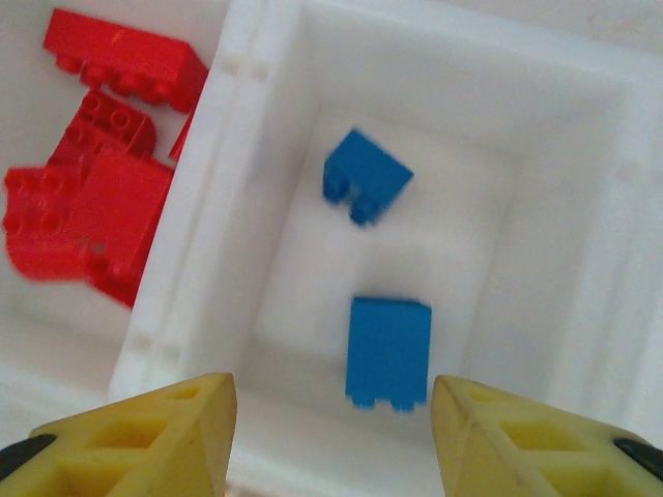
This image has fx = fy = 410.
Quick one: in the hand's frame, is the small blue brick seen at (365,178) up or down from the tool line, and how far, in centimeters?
Up by 2.4 cm
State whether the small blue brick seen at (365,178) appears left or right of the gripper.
Right
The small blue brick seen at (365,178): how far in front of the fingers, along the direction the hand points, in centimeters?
Roughly 8.9 cm
